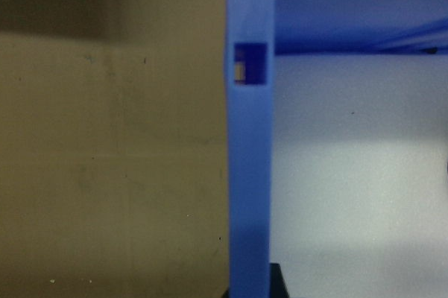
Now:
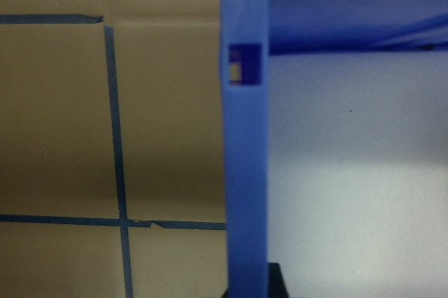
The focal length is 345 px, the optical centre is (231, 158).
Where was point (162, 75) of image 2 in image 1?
out of view
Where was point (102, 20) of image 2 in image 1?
out of view
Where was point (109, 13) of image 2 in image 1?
out of view
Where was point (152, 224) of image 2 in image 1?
out of view
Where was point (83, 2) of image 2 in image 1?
out of view
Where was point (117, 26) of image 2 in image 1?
out of view
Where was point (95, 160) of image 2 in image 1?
out of view
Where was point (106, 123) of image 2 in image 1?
out of view
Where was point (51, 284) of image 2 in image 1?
out of view
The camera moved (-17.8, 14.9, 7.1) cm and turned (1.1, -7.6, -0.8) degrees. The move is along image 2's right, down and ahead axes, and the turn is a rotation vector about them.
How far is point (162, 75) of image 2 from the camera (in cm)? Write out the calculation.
In image 1: out of view, so can't triangulate
Depth: about 38.0 cm
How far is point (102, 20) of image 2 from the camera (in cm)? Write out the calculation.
In image 1: out of view, so can't triangulate
Depth: about 37.3 cm
